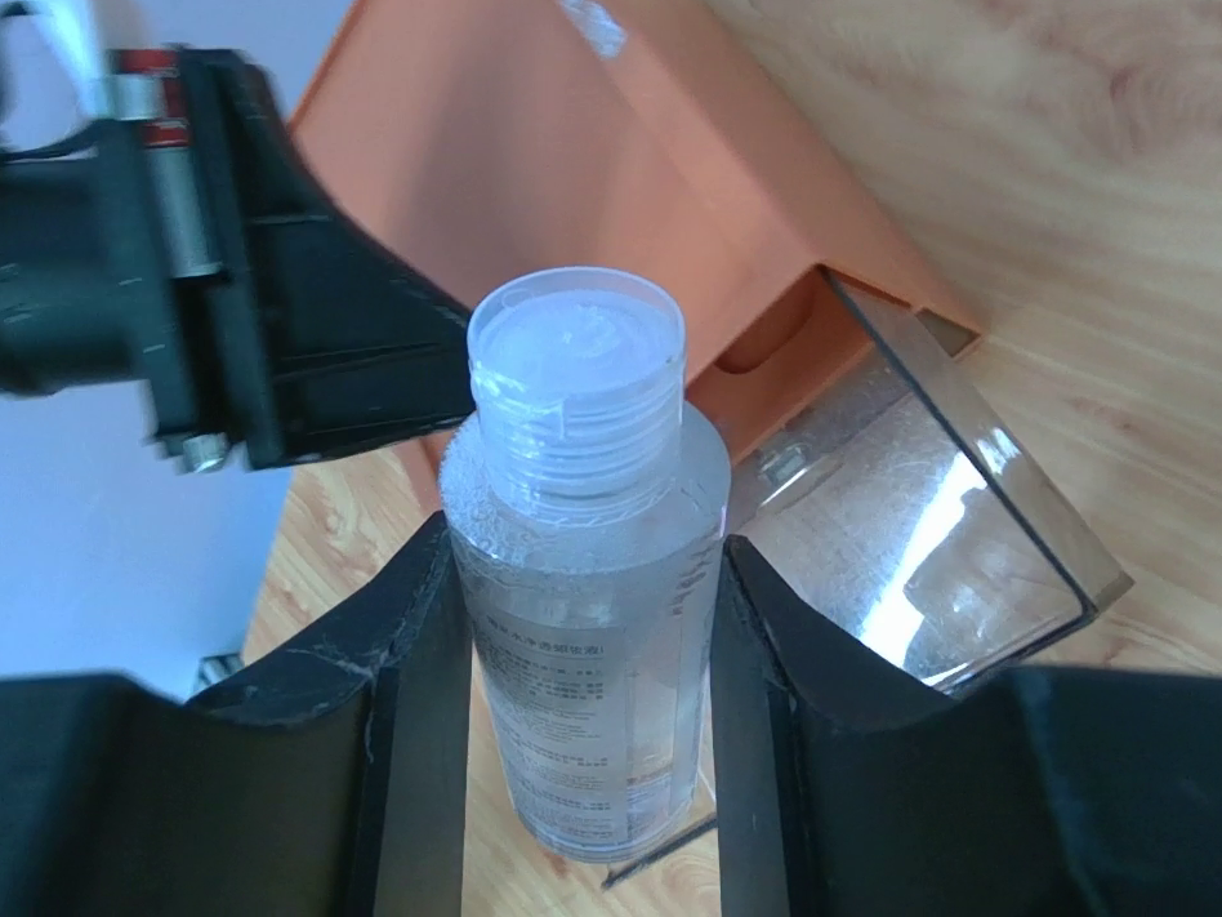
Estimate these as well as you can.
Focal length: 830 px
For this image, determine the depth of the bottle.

About 10 cm.

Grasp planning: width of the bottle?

About 4 cm.

